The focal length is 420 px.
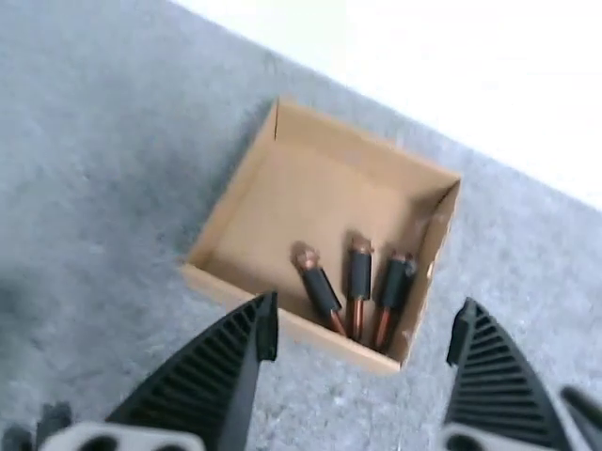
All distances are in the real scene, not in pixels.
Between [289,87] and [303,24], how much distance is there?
55 millimetres

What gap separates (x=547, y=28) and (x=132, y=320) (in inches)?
13.48

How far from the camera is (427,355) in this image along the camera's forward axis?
31.4cm

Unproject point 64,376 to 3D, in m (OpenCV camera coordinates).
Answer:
(-0.166, 0.101, 0.285)

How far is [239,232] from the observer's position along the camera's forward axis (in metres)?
0.333

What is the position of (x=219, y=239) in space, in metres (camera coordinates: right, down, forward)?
(-0.072, 0.010, 0.327)

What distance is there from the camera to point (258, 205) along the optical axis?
1.129 ft

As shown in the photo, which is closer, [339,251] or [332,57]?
[339,251]

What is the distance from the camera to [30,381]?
0.923 feet

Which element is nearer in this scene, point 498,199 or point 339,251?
point 339,251

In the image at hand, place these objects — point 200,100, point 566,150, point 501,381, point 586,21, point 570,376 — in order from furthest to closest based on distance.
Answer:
point 200,100
point 566,150
point 570,376
point 586,21
point 501,381

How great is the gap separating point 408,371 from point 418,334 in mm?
28

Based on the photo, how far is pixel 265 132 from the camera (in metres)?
0.325

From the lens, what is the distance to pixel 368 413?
11.58 inches

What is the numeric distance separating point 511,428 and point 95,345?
0.289 m

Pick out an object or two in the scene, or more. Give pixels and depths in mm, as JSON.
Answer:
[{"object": "box", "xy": [235, 217], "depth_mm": 337}]

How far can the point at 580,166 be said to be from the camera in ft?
1.154

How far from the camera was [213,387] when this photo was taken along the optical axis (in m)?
0.088
